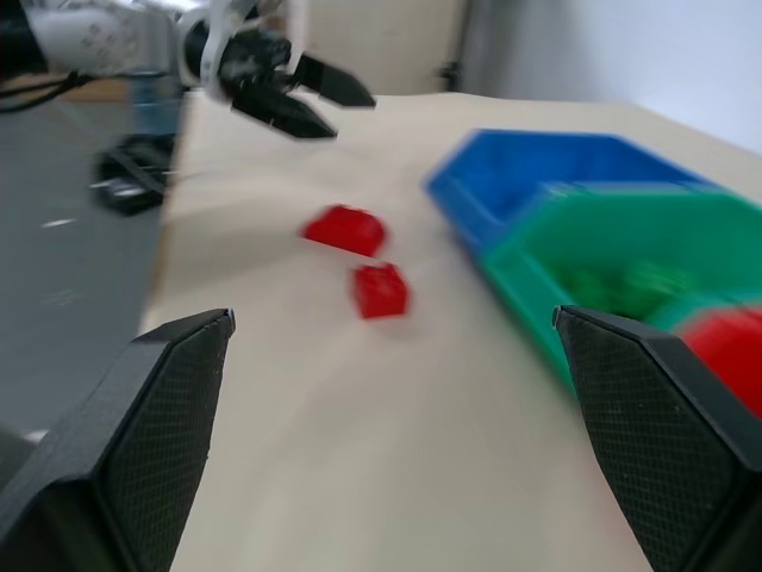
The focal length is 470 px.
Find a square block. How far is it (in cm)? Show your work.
Location: (380, 290)
Opposite edges: (351, 294), (407, 288)
Apparent size = √((407 - 351)² + (294 - 288)²) = 56 px
Physical size ≈ 3.6 cm
Distance = focal length × physical size / apparent size = 470 × 3.6 / 56 = 30.2 cm
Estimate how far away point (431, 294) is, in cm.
31.4
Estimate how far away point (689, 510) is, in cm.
6.2
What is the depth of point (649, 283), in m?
0.263
